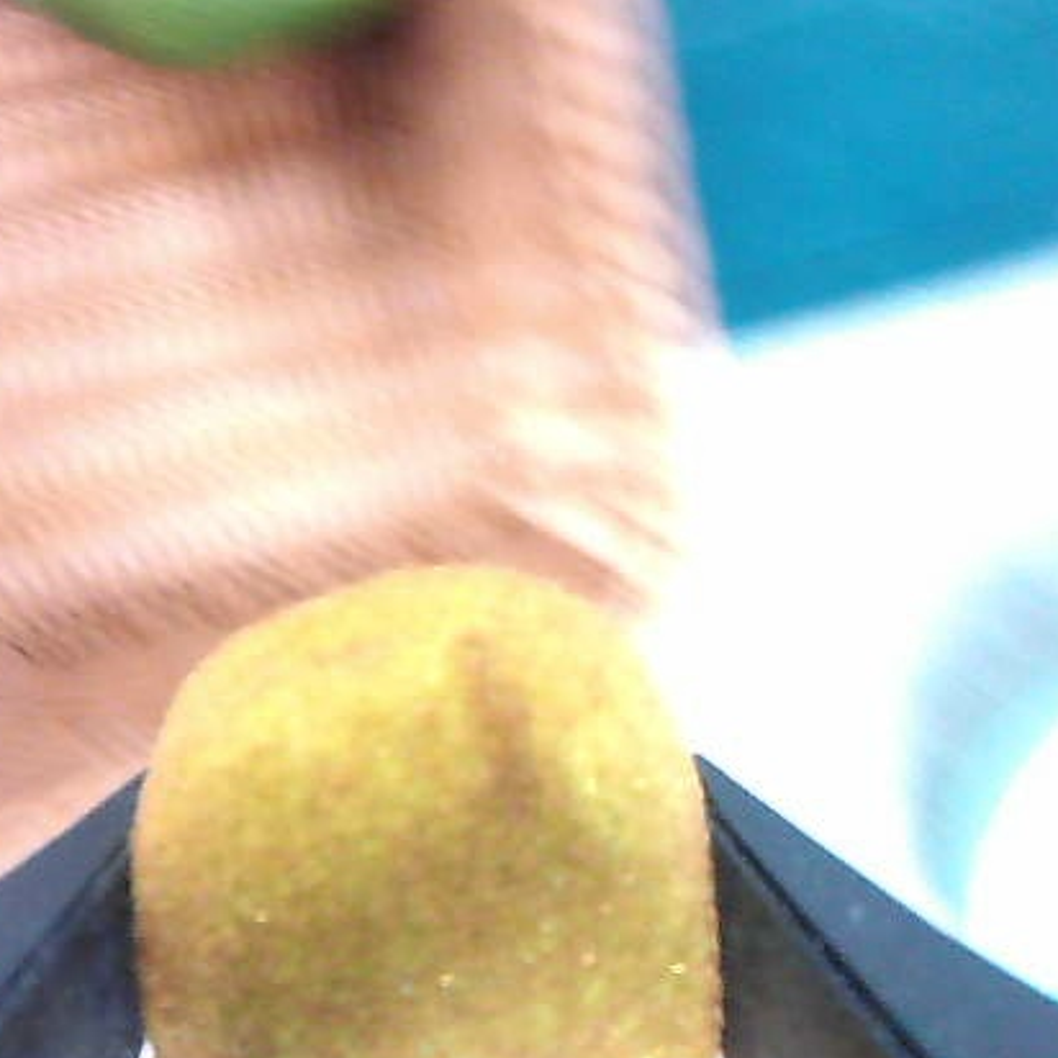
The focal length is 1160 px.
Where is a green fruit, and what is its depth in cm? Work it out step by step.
Pixel: (422, 846)
Edges: (137, 847), (707, 847)
Size in the image = 707 - 137 = 570 px
Real size ~ 4.7 cm
Distance = focal length * real size / size in the image = 1160 * 4.7 / 570 = 9.6 cm
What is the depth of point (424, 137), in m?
0.257
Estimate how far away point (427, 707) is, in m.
0.092
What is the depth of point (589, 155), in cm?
21.5
